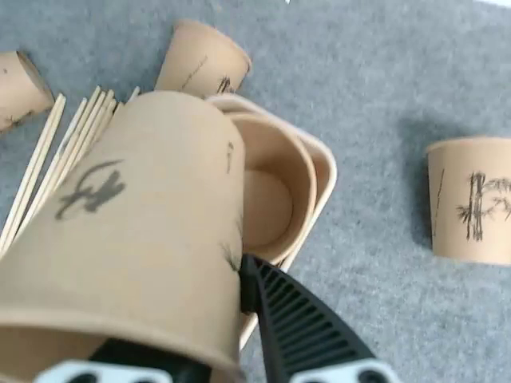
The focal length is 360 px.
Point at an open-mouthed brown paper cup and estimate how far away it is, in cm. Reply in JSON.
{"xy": [469, 167], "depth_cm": 26.1}
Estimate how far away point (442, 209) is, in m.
0.277
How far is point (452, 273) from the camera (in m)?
0.304
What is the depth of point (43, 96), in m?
0.321
